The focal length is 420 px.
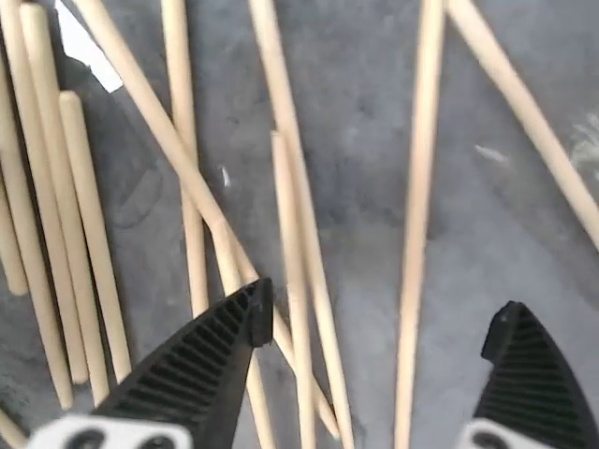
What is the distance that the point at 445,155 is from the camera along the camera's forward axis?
0.132 m

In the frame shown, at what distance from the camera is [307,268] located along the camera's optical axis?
0.145 meters

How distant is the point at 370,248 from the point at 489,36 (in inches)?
2.84

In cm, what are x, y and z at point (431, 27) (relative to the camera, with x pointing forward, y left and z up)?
(11.8, -3.4, 5.5)

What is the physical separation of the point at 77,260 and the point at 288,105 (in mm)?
86

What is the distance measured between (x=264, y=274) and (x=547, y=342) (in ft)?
0.285

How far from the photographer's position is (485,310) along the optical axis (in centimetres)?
15.3

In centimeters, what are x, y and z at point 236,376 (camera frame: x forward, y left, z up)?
(9.6, 1.7, -3.4)

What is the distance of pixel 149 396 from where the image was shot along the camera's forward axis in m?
0.081

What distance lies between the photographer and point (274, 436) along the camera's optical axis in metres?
0.175

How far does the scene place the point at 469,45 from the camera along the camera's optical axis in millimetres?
120

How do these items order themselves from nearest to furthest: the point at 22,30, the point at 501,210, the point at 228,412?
the point at 228,412, the point at 22,30, the point at 501,210

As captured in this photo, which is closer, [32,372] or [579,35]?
[579,35]

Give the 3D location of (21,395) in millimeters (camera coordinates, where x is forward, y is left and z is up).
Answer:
(168, 115, -68)

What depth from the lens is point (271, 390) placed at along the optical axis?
166 millimetres

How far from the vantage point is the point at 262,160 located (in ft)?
0.435

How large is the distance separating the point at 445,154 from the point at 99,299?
0.126 m

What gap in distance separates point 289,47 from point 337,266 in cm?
7.1

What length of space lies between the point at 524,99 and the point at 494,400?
86mm

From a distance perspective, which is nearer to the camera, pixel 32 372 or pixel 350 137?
pixel 350 137

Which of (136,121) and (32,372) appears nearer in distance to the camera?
(136,121)

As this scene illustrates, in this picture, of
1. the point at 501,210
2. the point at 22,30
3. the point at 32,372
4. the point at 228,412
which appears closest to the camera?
the point at 228,412

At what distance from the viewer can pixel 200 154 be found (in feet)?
0.432
